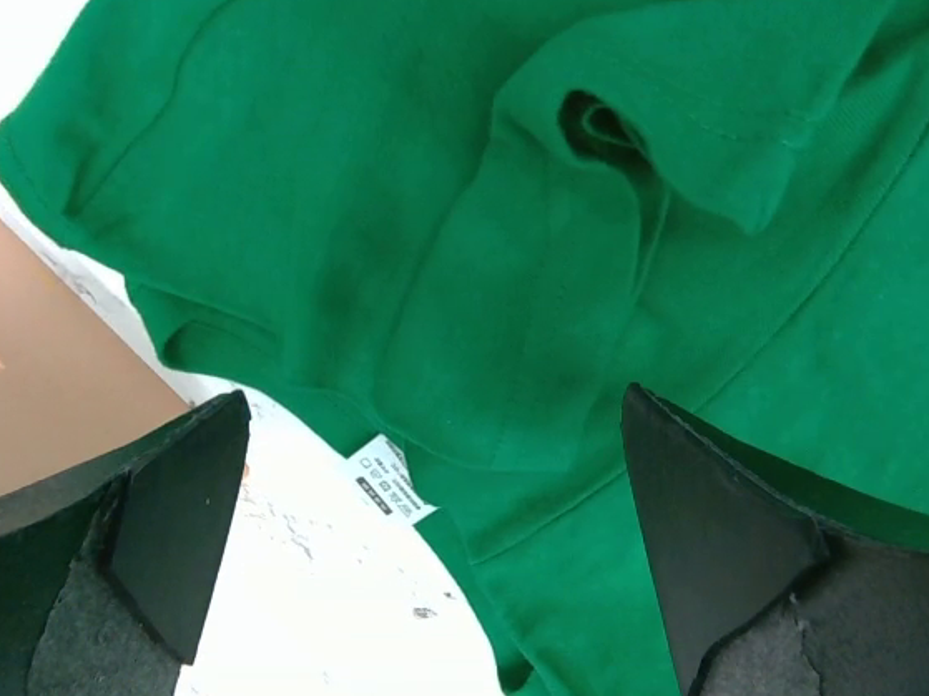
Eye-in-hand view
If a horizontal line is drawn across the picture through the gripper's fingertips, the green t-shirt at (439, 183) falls above it.
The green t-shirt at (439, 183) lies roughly 5.8 cm from the fingertips.
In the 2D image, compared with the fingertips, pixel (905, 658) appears lower.
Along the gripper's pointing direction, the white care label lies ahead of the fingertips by 2.3 cm.
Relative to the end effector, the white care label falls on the left.
